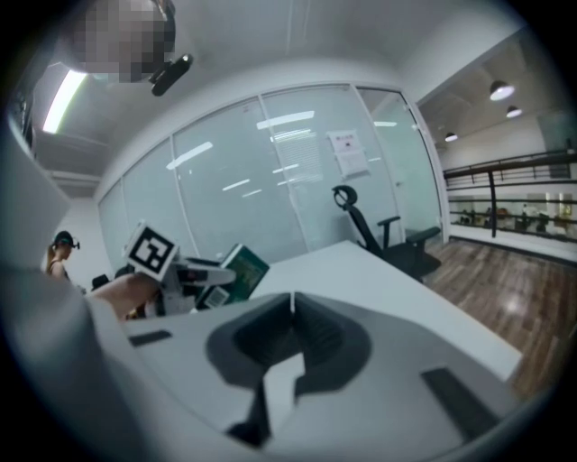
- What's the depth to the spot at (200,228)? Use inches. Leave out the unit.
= 47
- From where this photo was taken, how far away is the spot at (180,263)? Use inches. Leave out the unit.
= 7
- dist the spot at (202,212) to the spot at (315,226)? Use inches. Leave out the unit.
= 44
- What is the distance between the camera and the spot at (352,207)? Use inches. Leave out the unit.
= 31
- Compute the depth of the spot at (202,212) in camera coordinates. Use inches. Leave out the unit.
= 47
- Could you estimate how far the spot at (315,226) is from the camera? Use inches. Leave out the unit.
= 49
